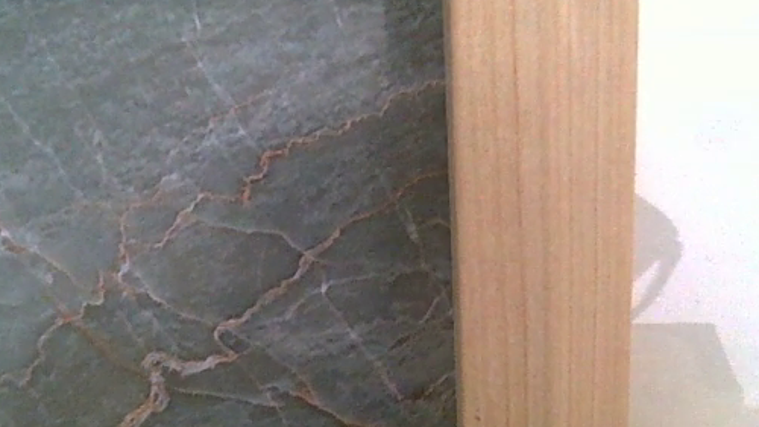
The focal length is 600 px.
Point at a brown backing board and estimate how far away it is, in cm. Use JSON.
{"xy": [542, 3], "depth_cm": 7.4}
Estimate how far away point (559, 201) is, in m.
0.079
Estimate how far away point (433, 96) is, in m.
0.090
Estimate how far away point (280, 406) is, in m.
0.098
